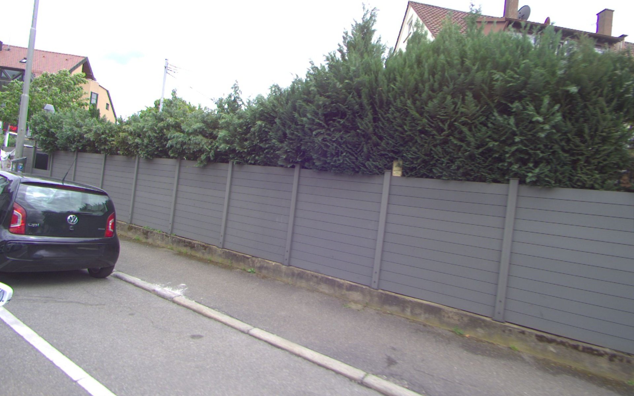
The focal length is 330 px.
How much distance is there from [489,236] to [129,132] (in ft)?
30.3

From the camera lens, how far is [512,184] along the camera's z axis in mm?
4509

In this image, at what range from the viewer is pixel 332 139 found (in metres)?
5.48

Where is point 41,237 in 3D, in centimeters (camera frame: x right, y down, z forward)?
(-365, 39, 429)

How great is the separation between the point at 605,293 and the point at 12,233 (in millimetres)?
7342

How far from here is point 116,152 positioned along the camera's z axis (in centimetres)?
985

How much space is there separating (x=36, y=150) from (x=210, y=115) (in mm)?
9617

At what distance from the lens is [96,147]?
10072 mm

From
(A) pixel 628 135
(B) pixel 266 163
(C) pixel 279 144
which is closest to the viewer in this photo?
(A) pixel 628 135

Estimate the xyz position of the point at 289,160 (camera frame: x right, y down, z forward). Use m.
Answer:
(-0.57, -0.89, 6.51)

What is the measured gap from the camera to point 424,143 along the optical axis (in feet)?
16.0

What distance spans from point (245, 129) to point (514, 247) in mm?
5327

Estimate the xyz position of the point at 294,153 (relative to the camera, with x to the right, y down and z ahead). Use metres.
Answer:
(-0.45, -0.96, 6.14)

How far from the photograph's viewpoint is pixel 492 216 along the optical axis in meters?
4.56

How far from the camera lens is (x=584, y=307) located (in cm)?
397

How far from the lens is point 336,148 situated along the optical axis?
5.52 metres

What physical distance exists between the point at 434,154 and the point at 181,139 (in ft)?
18.1

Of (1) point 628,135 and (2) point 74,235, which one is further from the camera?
(2) point 74,235

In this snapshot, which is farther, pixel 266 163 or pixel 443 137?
pixel 266 163

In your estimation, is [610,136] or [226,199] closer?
[610,136]

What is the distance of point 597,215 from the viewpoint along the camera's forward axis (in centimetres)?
399

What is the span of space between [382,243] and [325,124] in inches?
83.3

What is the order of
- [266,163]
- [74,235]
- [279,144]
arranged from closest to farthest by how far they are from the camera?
[74,235], [279,144], [266,163]
